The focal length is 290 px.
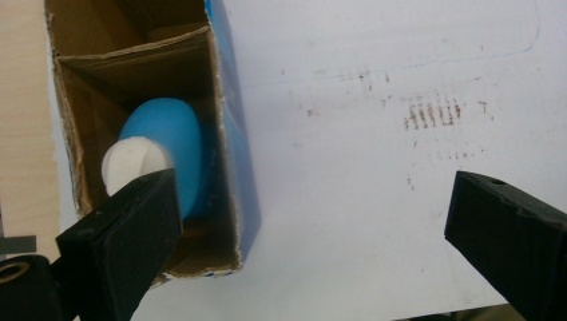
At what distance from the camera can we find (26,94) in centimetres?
35.5

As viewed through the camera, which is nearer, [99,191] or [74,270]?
[74,270]

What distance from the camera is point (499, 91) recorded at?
35.4 centimetres

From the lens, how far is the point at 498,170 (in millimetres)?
351

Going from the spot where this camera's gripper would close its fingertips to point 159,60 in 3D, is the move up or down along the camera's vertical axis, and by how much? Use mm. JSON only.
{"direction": "up", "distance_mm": 78}

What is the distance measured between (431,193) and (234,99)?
25.6 cm

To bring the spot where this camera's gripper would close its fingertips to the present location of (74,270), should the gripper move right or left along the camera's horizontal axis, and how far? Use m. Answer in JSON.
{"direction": "left", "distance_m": 0.052}

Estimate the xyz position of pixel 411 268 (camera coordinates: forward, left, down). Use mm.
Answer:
(345, -152, 128)

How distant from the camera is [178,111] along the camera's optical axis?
18.3cm

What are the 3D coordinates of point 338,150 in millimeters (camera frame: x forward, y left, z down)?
(346, -65, -13)

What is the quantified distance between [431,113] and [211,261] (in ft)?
0.990

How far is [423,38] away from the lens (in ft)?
1.157

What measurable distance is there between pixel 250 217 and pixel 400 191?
190 millimetres

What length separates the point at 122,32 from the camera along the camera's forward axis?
0.893ft

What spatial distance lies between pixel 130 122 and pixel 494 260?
0.620ft

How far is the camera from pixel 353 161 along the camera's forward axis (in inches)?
13.62

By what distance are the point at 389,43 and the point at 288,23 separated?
12.6 centimetres

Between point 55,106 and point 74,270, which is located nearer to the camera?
point 74,270

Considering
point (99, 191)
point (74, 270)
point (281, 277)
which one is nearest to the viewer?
point (74, 270)

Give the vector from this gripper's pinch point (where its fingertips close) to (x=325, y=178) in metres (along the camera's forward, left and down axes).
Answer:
(0.231, -0.040, 0.013)

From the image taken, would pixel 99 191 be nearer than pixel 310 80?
Yes

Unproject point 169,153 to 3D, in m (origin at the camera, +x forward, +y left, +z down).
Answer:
(0.162, 0.064, -0.004)

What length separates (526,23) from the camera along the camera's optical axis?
1.171ft

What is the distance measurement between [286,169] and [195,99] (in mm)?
130

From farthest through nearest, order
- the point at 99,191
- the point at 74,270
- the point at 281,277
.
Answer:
1. the point at 281,277
2. the point at 99,191
3. the point at 74,270

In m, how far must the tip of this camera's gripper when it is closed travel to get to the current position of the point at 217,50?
0.114

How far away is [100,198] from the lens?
0.637ft
